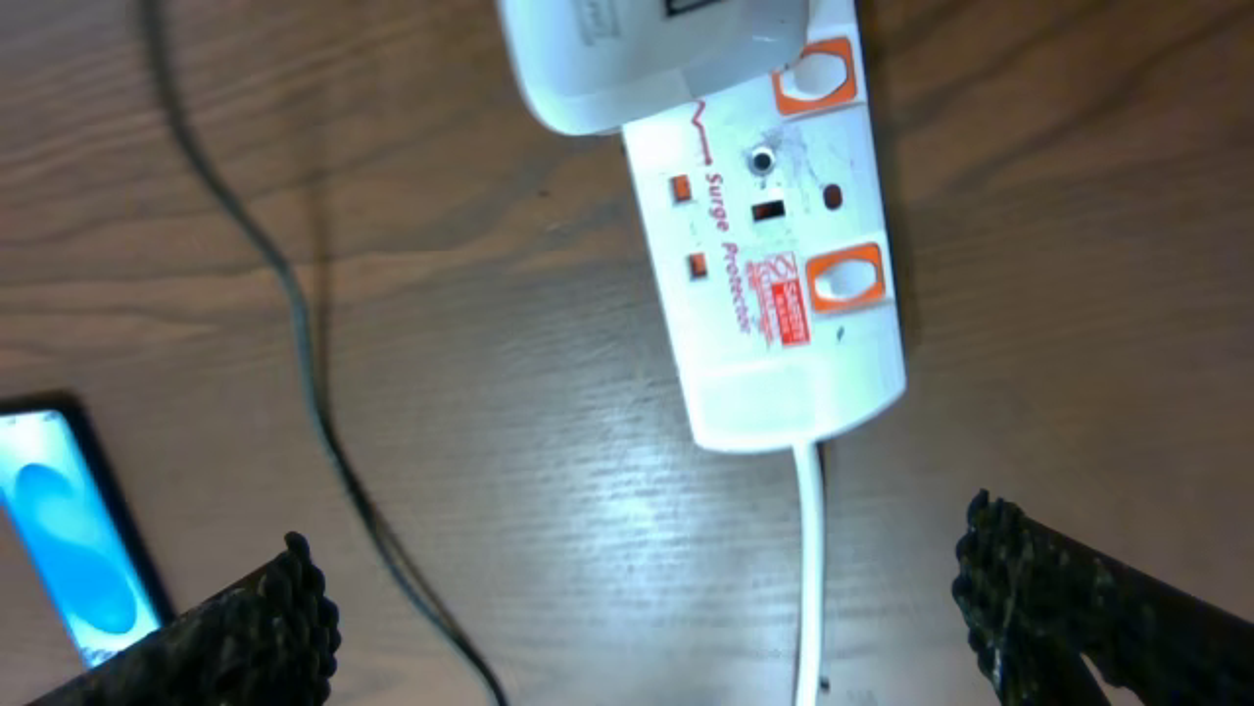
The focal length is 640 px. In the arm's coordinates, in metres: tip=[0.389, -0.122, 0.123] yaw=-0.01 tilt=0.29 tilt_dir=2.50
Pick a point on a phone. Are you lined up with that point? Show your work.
Phone: at (63, 499)
Going straight down, the gripper lands at: (702, 382)
Offset right in the image ≈ -0.320 m
Offset up in the image ≈ -0.096 m
Image right, in the arm's axes = (cos(yaw), sin(yaw)) = (cos(-0.01), sin(-0.01)) = (1.000, -0.010)
Image up, in the arm's axes = (-sin(yaw), cos(yaw)) = (0.010, 1.000)
Move = offset right × image right + offset up × image up = -0.320 × (1.000, -0.010) + (-0.096) × (0.010, 1.000) = (-0.321, -0.093) m
Target = tip + move = (0.389, -0.122) + (-0.321, -0.093) = (0.068, -0.215) m
Length of the move = √((-0.321)² + (-0.093)²) = 0.334 m
Lined up (within 0.02 m)? 0.334 ≥ 0.02, so no
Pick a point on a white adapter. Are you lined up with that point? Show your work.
White adapter: at (616, 57)
Going straight down, the gripper lands at: (702, 382)
Offset right in the image ≈ -0.018 m
Offset up in the image ≈ 0.085 m
Image right, in the arm's axes = (cos(yaw), sin(yaw)) = (cos(-0.01), sin(-0.01)) = (1.000, -0.010)
Image up, in the arm's axes = (-sin(yaw), cos(yaw)) = (0.010, 1.000)
Move = offset right × image right + offset up × image up = -0.018 × (1.000, -0.010) + 0.085 × (0.010, 1.000) = (-0.017, 0.085) m
Target = tip + move = (0.389, -0.122) + (-0.017, 0.085) = (0.372, -0.037) m
Length of the move = √((-0.017)² + 0.085²) = 0.087 m
Lined up (within 0.02 m)? 0.087 ≥ 0.02, so no
